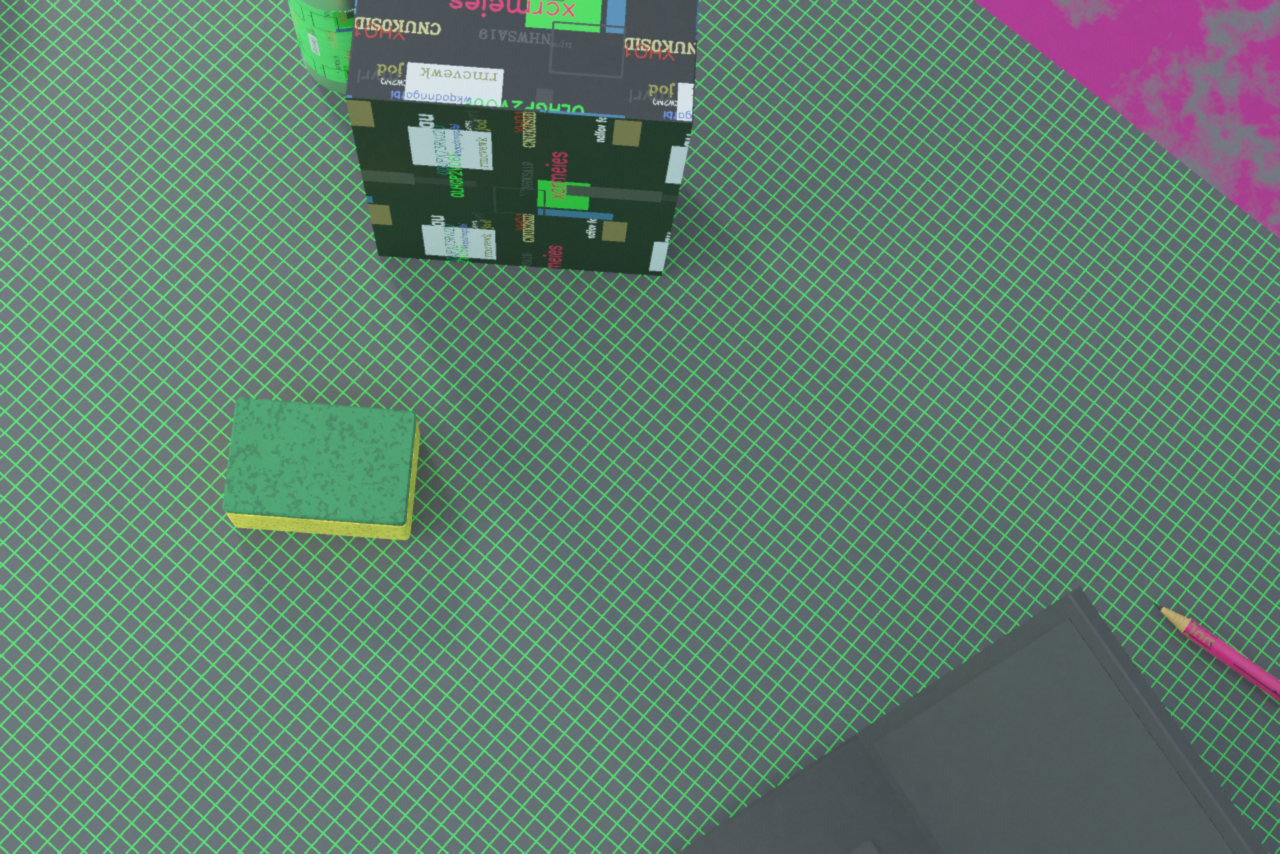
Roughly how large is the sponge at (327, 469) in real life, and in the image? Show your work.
Actual size ~ 9.6 cm
Edges: (228, 461), (415, 476)
Size in the image = sqrt((415 - 228)**2 + (476 - 461)**2) = 188 px
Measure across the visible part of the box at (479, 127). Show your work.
Actual size ~ 15.8 cm
Edges: (350, 121), (689, 138)
Size in the image = sqrt((689 - 350)**2 + (138 - 121)**2) = 339 px
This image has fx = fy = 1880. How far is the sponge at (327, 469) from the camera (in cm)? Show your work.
Depth = focal length * actual size / size in the image = 1880 * 9.6 / 188 = 96.0 cm
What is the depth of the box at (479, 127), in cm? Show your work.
Depth = focal length * actual size / size in the image = 1880 * 15.8 / 339 = 87.6 cm
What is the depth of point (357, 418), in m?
0.97
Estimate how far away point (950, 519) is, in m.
1.02
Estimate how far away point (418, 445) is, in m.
1.01
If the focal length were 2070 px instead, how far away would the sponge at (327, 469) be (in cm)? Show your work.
Depth = focal length * actual size / size in the image = 2070 * 9.6 / 188 = 105.7 cm
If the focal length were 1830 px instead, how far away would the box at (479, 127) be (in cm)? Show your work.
Depth = focal length * actual size / size in the image = 1830 * 15.8 / 339 = 85.3 cm
